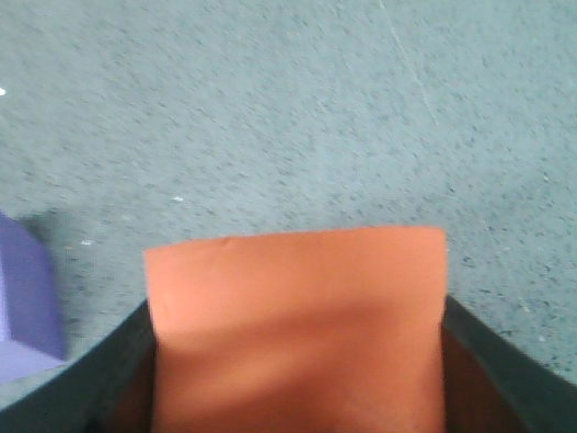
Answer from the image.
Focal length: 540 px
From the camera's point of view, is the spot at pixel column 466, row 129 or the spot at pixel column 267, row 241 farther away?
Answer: spot at pixel column 466, row 129
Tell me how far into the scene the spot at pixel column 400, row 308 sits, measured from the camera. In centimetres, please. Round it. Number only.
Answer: 10
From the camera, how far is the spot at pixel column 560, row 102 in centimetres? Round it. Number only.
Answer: 32
